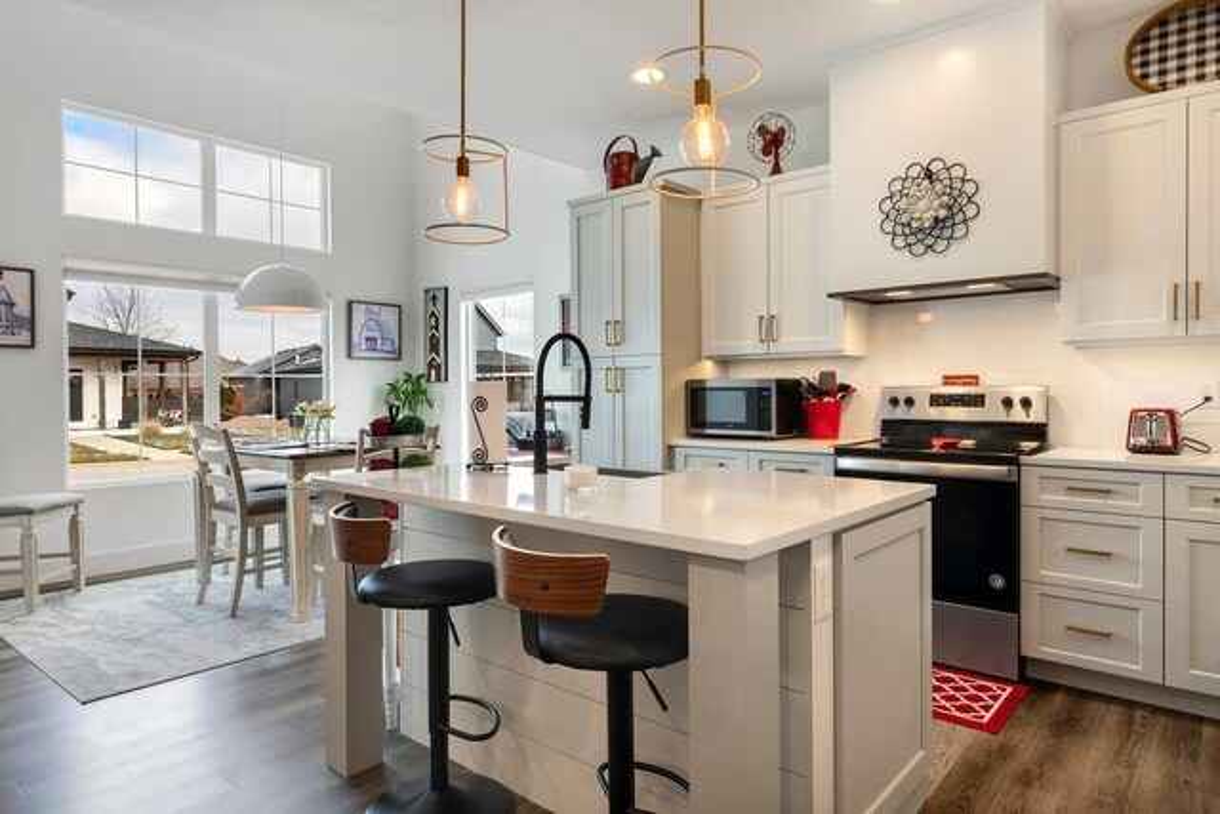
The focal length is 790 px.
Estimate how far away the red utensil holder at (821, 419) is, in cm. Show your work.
Endpoints: (824, 397), (824, 440)
Actual span ~ 22.7 cm
Span in pixels = 440 - 397 = 43 px
Depth = focal length * actual span / span in pixels = 790 * 22.7 / 43 = 417.0 cm
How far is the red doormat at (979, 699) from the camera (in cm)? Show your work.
Endpoints: (931, 671), (1027, 691)
Actual span ~ 36.8 cm
Span in pixels = sqrt((1027 - 931)**2 + (691 - 671)**2) = 98 px
Depth = focal length * actual span / span in pixels = 790 * 36.8 / 98 = 296.7 cm
